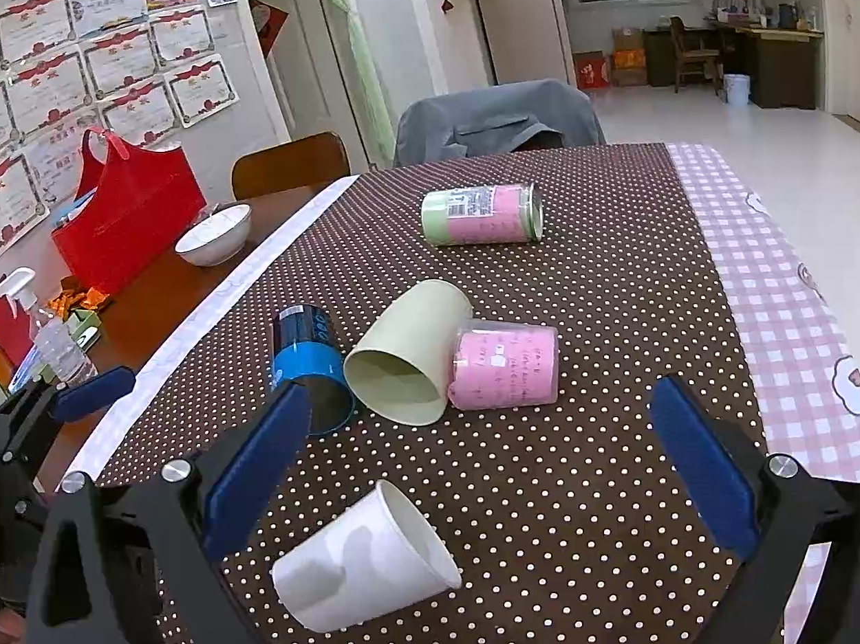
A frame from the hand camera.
narrower than 3 centimetres, the pink cup at x=506, y=366?
No.
What gripper opening do I need for the pink-and-green cup at x=481, y=215?
About 7 centimetres.
Depth reading at the pink-and-green cup at x=481, y=215?
About 47 centimetres.
Before I go further, how long is the pink-and-green cup at x=481, y=215?
About 14 centimetres.
Along the viewing direction, how far away is the pink cup at x=506, y=366?
About 27 centimetres.
the dotted worktop or the white paper cup at x=364, y=559 nearer to camera
The white paper cup.
